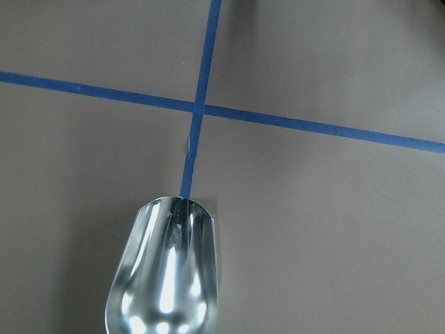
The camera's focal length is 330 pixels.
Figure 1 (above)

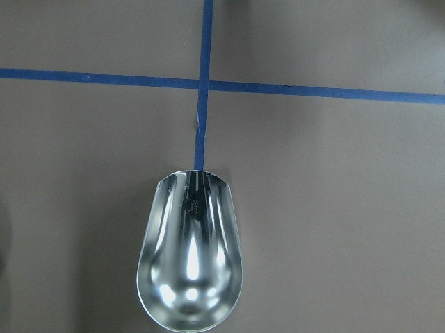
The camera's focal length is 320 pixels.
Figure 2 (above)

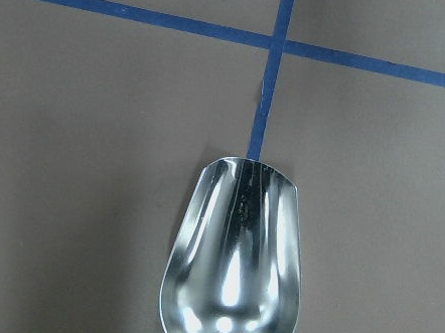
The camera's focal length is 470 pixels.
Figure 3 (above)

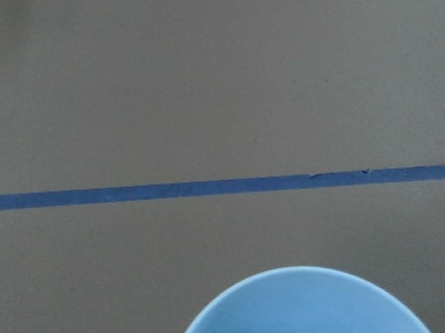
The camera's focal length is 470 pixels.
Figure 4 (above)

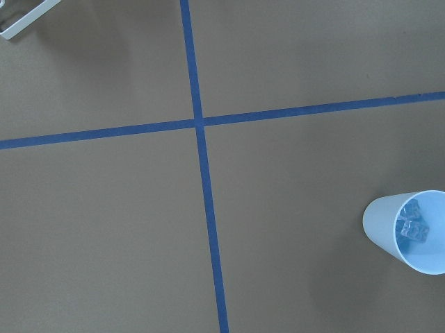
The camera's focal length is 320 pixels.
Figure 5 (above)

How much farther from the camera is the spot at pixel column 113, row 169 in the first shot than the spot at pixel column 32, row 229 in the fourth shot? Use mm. 79
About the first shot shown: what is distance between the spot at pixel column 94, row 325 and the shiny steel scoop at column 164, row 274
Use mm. 96
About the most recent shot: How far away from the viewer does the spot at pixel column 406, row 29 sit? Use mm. 386
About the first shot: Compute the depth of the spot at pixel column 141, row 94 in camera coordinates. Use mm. 324
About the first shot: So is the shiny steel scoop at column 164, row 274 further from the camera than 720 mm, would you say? Nope
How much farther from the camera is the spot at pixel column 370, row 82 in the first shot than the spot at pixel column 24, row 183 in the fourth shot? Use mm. 64
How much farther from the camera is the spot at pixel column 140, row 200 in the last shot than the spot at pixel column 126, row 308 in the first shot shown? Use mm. 62
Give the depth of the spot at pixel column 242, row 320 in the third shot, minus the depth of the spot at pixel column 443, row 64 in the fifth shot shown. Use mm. -53
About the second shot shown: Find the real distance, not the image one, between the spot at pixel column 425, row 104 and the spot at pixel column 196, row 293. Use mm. 309
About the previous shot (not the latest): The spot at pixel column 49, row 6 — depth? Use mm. 367
